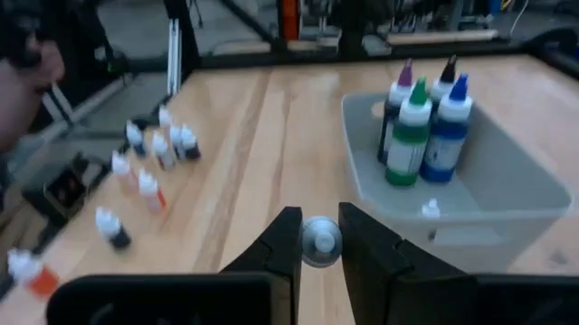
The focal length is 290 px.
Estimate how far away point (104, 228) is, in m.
0.268
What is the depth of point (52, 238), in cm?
30.6
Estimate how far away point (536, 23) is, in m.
3.002
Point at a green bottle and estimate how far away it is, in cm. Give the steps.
Location: (411, 131)
Opposite edges: (399, 185), (423, 76)
Apparent span = sqrt((423 - 399)^2 + (185 - 76)^2) = 112 px
Actual span: about 11.7 cm
Depth = focal length * actual span / apparent span = 290 * 11.7 / 112 = 30.3 cm
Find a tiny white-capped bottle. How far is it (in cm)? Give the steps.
Location: (149, 190)
Opposite edges: (140, 170), (159, 211)
Apparent span = sqrt((159 - 140)^2 + (211 - 170)^2) = 45 px
Actual span: about 5.1 cm
Depth = focal length * actual span / apparent span = 290 * 5.1 / 45 = 32.9 cm
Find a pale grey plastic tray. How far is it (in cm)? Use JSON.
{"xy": [503, 199], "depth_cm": 25.9}
